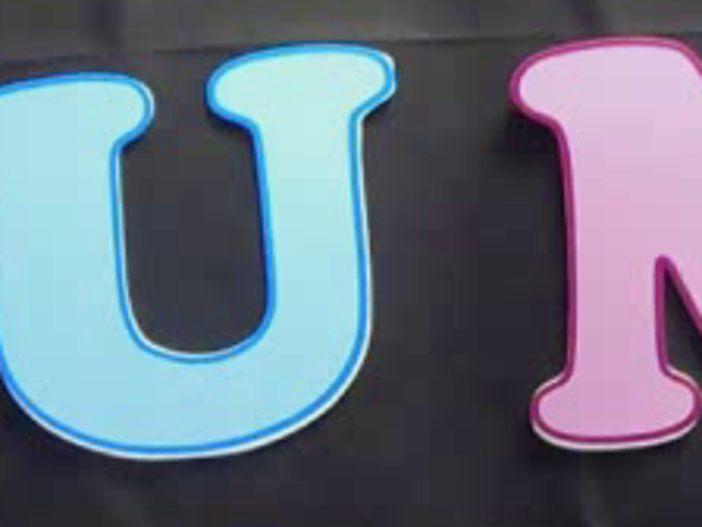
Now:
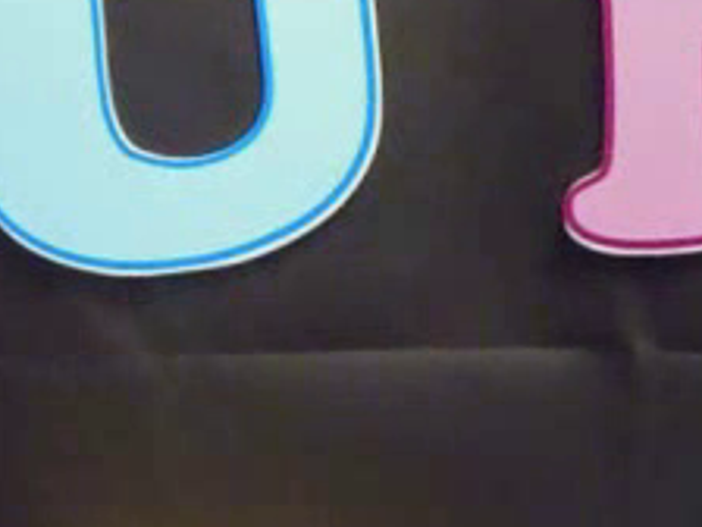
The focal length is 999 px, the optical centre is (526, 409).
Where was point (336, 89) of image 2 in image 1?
[332, 298]
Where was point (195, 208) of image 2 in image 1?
[202, 401]
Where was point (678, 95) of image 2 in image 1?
[631, 308]
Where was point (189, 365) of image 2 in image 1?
out of view
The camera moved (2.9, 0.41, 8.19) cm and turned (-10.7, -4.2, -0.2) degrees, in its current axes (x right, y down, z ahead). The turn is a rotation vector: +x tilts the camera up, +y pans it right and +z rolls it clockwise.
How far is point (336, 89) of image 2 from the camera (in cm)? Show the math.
Same point in image 1: (332, 298)
Lens distortion: too large to triangulate
Depth: about 53.6 cm
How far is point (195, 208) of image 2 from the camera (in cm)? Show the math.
Same point in image 1: (202, 401)
Lens distortion: too large to triangulate
Depth: about 56.9 cm
